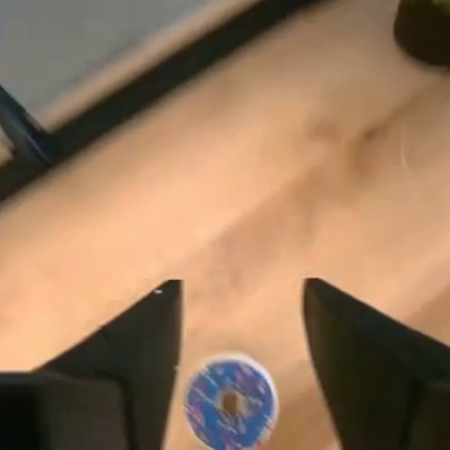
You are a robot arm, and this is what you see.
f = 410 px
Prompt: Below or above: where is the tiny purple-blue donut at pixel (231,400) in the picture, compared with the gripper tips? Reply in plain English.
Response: In the picture, the tiny purple-blue donut at pixel (231,400) is below the gripper tips.

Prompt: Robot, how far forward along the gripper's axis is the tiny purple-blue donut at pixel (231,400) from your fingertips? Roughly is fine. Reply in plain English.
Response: 7 centimetres more.

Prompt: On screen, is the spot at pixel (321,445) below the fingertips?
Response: Yes.

